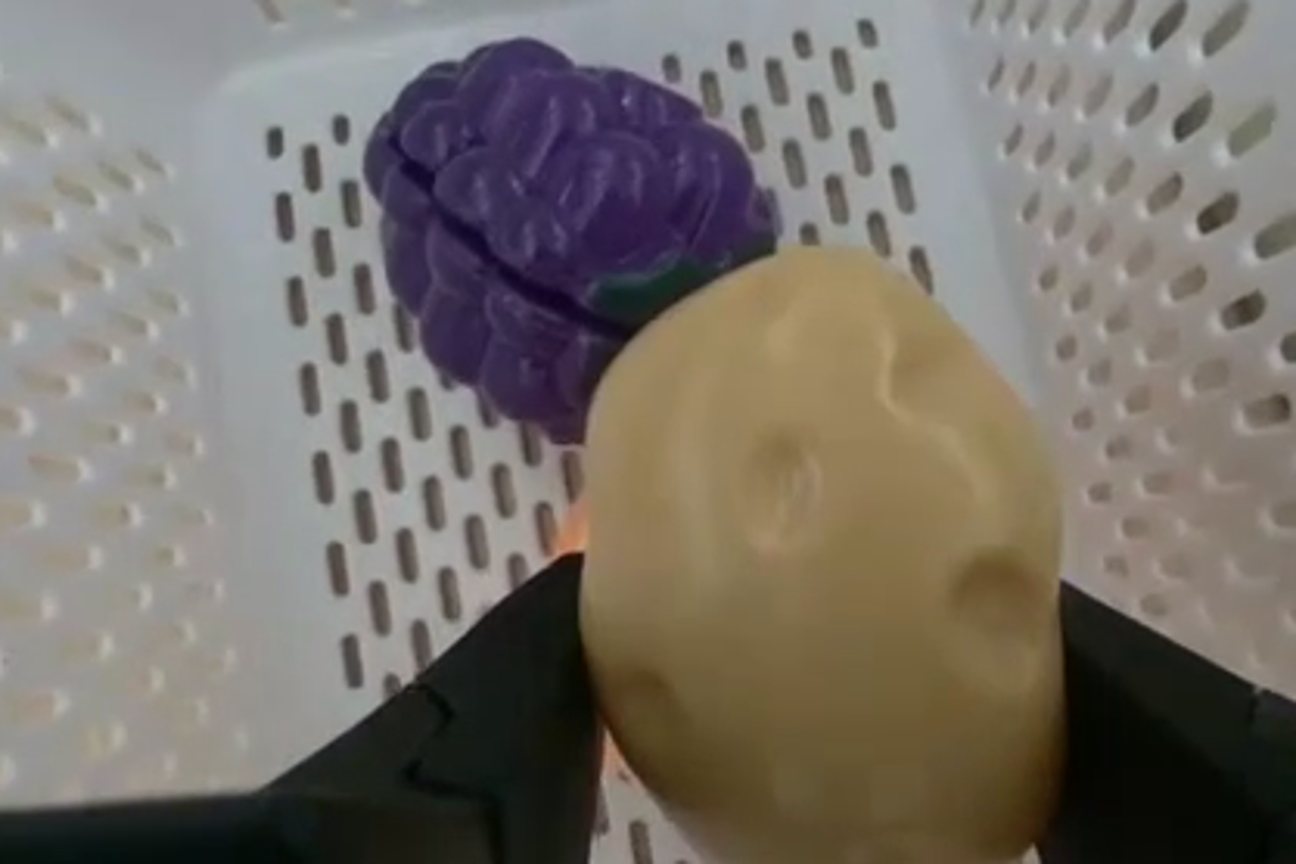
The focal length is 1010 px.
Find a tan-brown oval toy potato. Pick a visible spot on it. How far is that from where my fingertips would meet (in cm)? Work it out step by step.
Where the fingertips would meet: at (825, 617), depth ≈ 11.0 cm
Tan-brown oval toy potato: at (825, 648), depth ≈ 7.9 cm
Forward = object depth − fingertip depth = 7.9 − 11.0 = -3.1 cm
Right of the fingertips ≈ -0.3 cm
Down from the fingertips ≈ -0.3 cm
Total distance = √(forward² + right² + down²) = √((-3.1)² + (-0.3)² + (-0.3)²) = 3.1 cm
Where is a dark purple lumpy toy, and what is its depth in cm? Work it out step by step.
Position in the image: (576, 203)
Edges: (420, 332), (670, 90)
Span in pixels = √((670 − 420)² + (332 − 90)²) = 348 px
True span ≈ 4.4 cm
Depth = focal length × true span / span in pixels = 1010 × 4.4 / 348 = 12.8 cm
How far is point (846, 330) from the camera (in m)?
0.083
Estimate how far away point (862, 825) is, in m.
0.082
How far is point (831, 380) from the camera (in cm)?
8.2
